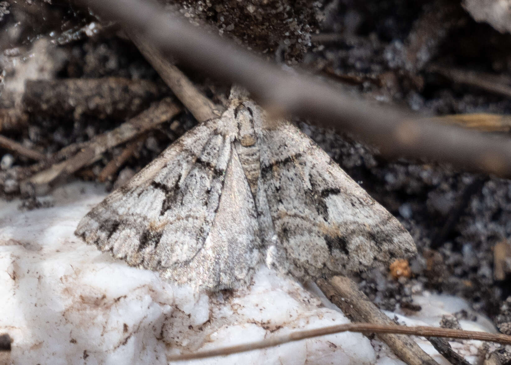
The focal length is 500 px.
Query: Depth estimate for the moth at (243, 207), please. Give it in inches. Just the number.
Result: 1.6
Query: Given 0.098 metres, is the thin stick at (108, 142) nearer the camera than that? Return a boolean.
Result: True
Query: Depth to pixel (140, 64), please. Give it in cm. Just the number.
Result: 4.7
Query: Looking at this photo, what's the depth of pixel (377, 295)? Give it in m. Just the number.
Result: 0.042
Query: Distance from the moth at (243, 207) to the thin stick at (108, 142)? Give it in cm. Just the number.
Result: 1.5
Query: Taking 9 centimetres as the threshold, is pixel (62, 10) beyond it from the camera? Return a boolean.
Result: False
